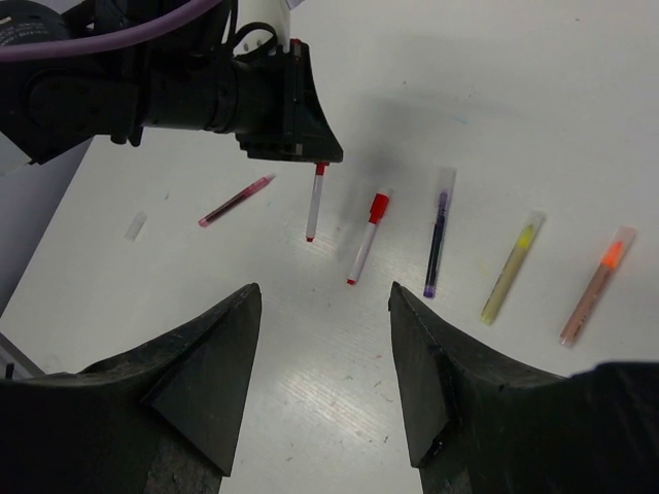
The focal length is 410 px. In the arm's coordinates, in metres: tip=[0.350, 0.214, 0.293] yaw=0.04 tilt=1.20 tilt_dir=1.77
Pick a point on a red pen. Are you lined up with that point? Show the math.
Red pen: pixel (262, 182)
Going straight down, the gripper lands at: (441, 341)
Gap right in the picture ≈ -0.211 m
Gap up in the picture ≈ 0.204 m
Picture right, in the arm's axes = (cos(yaw), sin(yaw)) = (cos(0.04), sin(0.04)) = (0.999, 0.040)
Picture up, in the arm's axes = (-sin(yaw), cos(yaw)) = (-0.040, 0.999)
Move = gap right × picture right + gap up × picture up = -0.211 × (0.999, 0.040) + 0.204 × (-0.040, 0.999) = (-0.219, 0.195) m
Goal = tip + move = (0.350, 0.214) + (-0.219, 0.195) = (0.131, 0.409) m
Length of the move = √((-0.219)² + 0.195²) = 0.293 m
Lined up (within 0.02 m)? 0.293 ≥ 0.02, so no
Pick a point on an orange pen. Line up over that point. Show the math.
Orange pen: pixel (625, 236)
Going straight down, the gripper lands at: (441, 341)
Gap right in the picture ≈ 0.172 m
Gap up in the picture ≈ 0.089 m
Picture right, in the arm's axes = (cos(yaw), sin(yaw)) = (cos(0.04), sin(0.04)) = (0.999, 0.040)
Picture up, in the arm's axes = (-sin(yaw), cos(yaw)) = (-0.040, 0.999)
Move = gap right × picture right + gap up × picture up = 0.172 × (0.999, 0.040) + 0.089 × (-0.040, 0.999) = (0.168, 0.096) m
Goal = tip + move = (0.350, 0.214) + (0.168, 0.096) = (0.518, 0.310) m
Length of the move = √(0.168² + 0.096²) = 0.193 m
Lined up before the move (within 0.02 m)? 0.193 ≥ 0.02, so no
